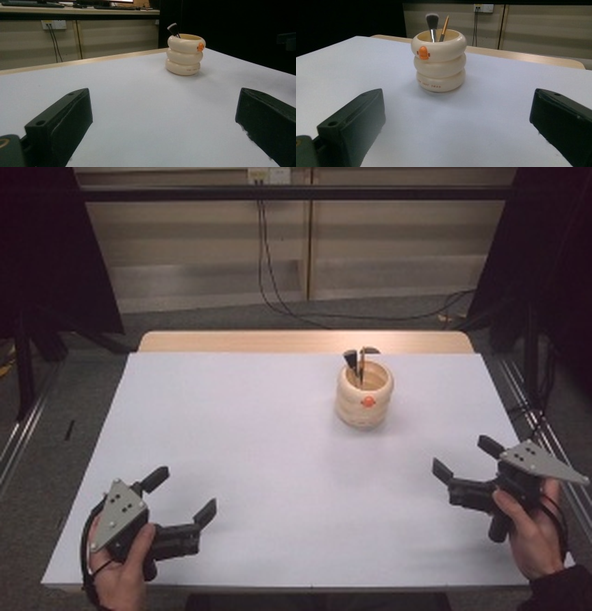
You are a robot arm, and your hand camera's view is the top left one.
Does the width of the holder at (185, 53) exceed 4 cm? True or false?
True
